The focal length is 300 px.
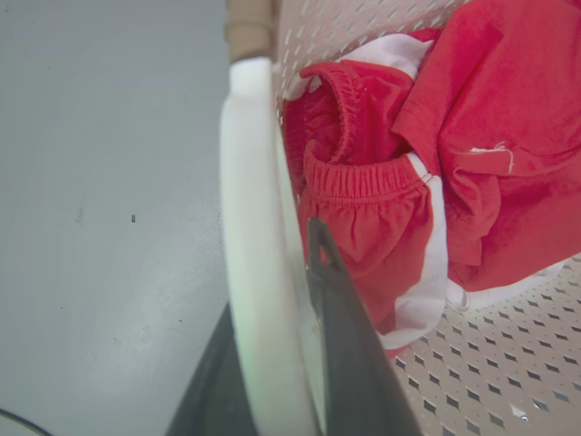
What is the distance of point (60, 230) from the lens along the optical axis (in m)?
0.43

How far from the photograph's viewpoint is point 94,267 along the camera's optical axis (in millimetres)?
430

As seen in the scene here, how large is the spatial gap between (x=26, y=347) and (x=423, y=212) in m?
0.56

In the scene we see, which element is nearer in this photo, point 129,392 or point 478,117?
point 478,117

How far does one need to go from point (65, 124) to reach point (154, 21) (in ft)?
0.65

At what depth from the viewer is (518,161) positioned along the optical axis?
185 mm

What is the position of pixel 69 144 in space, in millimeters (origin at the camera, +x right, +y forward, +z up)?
(-318, 426, 106)

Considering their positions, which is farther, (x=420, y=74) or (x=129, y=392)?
(x=129, y=392)

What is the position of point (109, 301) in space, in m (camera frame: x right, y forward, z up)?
(-0.259, 0.432, -0.120)

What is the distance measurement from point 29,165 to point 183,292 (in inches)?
11.33

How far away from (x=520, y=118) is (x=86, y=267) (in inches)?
20.66

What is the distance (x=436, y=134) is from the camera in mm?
185

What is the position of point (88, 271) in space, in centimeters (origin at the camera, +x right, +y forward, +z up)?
(-28.8, 43.0, -7.6)

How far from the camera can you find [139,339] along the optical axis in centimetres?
43.5

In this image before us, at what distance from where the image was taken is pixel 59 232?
0.43 meters

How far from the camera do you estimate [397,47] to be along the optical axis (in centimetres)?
20.8

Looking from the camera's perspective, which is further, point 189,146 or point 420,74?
point 189,146

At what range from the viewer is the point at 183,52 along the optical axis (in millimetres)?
426

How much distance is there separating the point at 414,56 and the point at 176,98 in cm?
34.1

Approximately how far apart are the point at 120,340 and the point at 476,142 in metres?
0.50

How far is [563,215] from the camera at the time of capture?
199mm
